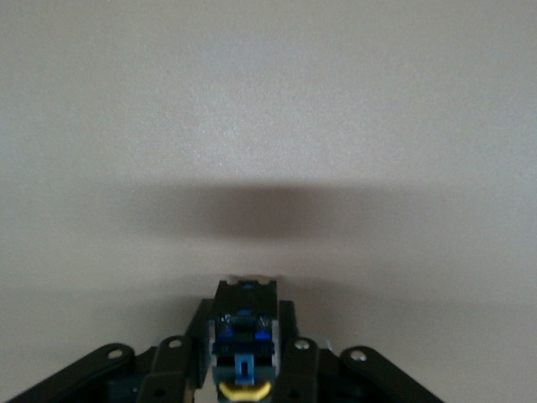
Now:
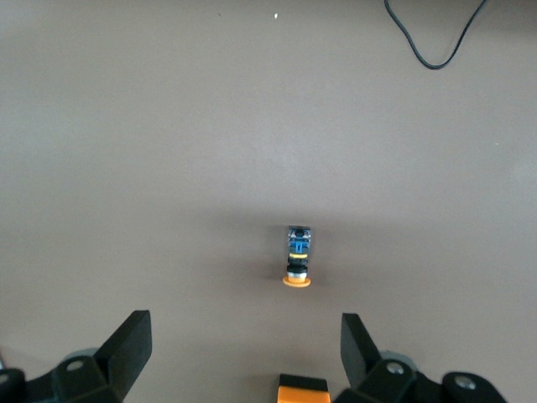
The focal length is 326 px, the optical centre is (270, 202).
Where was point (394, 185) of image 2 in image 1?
[491, 150]
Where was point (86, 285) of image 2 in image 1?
out of view
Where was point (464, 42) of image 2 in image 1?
out of view
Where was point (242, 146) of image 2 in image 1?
[75, 70]
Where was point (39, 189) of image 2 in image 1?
out of view
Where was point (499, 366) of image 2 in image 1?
out of view
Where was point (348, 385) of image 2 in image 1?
on the gripper
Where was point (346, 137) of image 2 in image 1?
[356, 26]
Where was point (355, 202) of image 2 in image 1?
[389, 203]
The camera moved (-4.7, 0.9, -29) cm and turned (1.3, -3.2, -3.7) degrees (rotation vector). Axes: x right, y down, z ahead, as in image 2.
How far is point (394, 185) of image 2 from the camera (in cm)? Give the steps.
In image 1: (491, 150)
Lens distortion: small
Corrected for the turn = (491, 150) rotated by (-1.3, 3.2, 3.7) degrees = (521, 171)
Shift in x = 521 − 394 = 127 px
Pixels from centre = 521 − 270 = 251 px
Depth = (focal length × move right − pixels from centre × move ahead) / shift = (326 × (-4.7) − 251 × (-29)) / 127 = (-1532.2 − (-7279)) / 127 = 5746.8 / 127 = 45.3 cm
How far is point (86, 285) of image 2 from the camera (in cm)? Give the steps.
In image 1: out of view, so can't triangulate
Depth ≈ 50.0 cm
